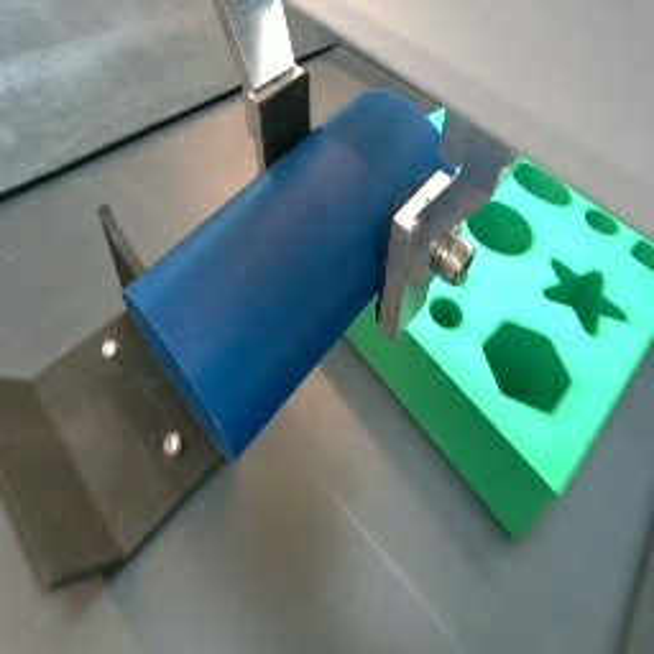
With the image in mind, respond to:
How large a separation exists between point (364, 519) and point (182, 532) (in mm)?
104

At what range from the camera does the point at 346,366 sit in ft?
0.95

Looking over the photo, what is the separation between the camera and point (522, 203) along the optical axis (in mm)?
324

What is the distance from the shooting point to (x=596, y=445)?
269mm

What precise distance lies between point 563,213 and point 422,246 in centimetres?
26.9

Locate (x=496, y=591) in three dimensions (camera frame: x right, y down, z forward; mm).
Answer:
(98, 110, 218)

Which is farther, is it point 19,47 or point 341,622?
point 19,47

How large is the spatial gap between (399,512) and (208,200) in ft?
0.89

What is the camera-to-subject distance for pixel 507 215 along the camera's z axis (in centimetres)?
32.5

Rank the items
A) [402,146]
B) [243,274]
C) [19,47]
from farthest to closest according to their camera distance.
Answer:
[19,47]
[402,146]
[243,274]

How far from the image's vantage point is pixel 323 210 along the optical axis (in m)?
0.12

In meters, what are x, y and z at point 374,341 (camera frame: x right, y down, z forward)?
(0.038, 0.007, 0.275)

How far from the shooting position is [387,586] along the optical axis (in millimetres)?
216

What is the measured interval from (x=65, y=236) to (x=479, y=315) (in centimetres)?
33.4

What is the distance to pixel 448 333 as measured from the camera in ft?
0.80

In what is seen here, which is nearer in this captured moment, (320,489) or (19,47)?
(320,489)

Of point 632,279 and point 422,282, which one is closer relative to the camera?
point 422,282

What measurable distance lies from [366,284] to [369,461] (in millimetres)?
140

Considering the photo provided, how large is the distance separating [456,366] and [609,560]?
0.405 ft

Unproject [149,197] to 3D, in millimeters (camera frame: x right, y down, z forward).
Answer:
(-159, -91, 371)

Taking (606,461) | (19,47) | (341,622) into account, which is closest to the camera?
(341,622)

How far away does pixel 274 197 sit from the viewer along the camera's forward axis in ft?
0.41

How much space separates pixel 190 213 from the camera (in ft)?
1.20
